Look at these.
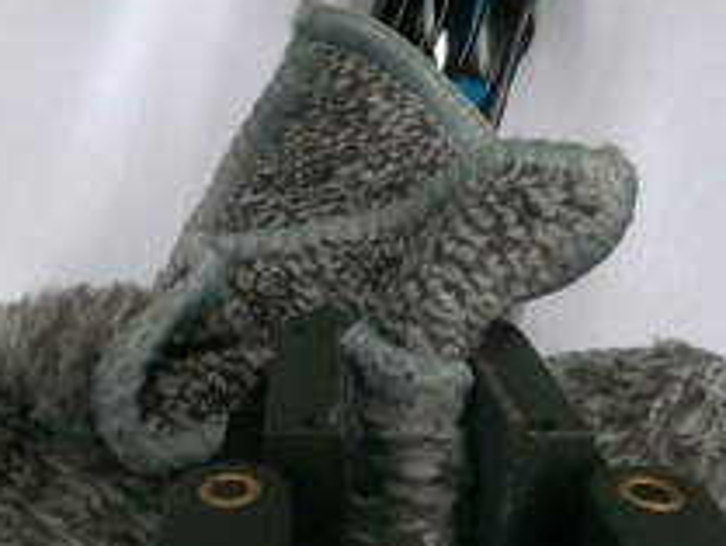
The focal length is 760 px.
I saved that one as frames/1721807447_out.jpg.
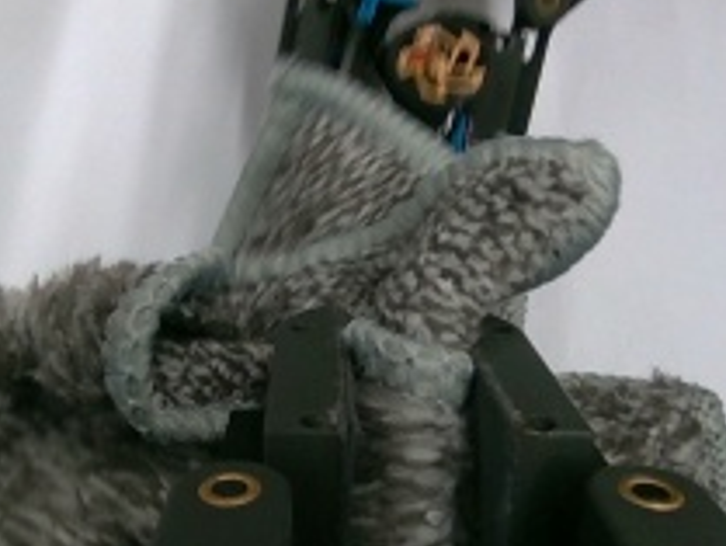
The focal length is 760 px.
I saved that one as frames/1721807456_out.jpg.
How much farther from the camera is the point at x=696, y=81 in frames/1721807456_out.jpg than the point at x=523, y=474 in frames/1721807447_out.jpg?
0.162 m
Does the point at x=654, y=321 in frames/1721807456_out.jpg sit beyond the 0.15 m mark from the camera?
yes
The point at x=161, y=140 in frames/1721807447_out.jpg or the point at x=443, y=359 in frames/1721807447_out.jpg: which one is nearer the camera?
the point at x=443, y=359 in frames/1721807447_out.jpg
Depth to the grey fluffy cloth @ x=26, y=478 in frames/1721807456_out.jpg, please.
0.100 m
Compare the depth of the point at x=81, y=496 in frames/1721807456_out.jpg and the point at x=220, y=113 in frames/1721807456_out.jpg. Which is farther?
the point at x=220, y=113 in frames/1721807456_out.jpg
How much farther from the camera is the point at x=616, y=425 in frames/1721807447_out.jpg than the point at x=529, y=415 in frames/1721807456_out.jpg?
0.021 m
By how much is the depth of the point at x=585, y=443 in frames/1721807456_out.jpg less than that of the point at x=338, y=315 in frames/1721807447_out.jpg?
0.031 m
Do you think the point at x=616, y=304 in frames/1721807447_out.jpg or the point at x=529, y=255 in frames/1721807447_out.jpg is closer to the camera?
the point at x=529, y=255 in frames/1721807447_out.jpg
